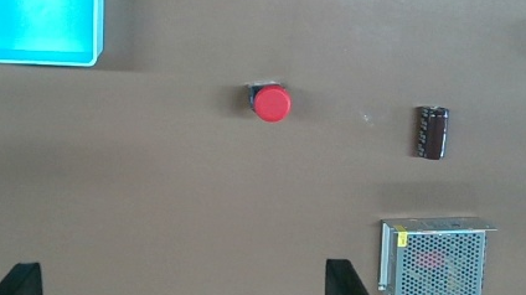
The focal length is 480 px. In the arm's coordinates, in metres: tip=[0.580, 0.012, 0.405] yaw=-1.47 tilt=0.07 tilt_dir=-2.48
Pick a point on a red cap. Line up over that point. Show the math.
Red cap: at (272, 101)
Spot straight below the gripper: (196, 93)
Offset right in the picture ≈ 0.080 m
Offset up in the picture ≈ 0.001 m
Picture right, in the arm's axes = (cos(yaw), sin(yaw)) = (cos(-1.47), sin(-1.47)) = (0.101, -0.995)
Picture up, in the arm's axes = (-sin(yaw), cos(yaw)) = (0.995, 0.101)
Move = offset right · picture right + offset up · picture up = 0.080 · (0.101, -0.995) + 0.001 · (0.995, 0.101) = (0.009, -0.079) m
Goal = tip + move = (0.580, 0.012) + (0.009, -0.079) = (0.589, -0.067) m
Length of the move = √(0.009² + (-0.079)²) = 0.080 m
Lined up to begin with (within 0.02 m)? 0.080 ≥ 0.02, so no
